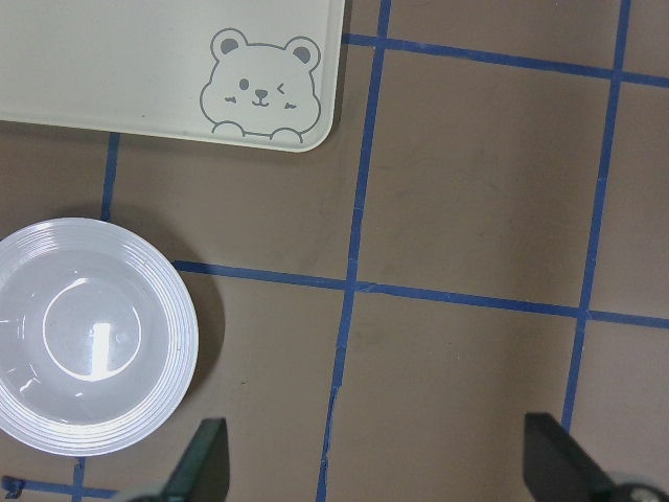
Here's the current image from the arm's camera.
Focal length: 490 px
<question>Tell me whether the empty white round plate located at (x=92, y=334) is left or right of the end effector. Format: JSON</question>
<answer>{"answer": "left"}</answer>
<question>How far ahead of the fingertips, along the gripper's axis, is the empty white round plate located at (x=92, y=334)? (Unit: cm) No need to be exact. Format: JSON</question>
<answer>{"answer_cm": 31}</answer>
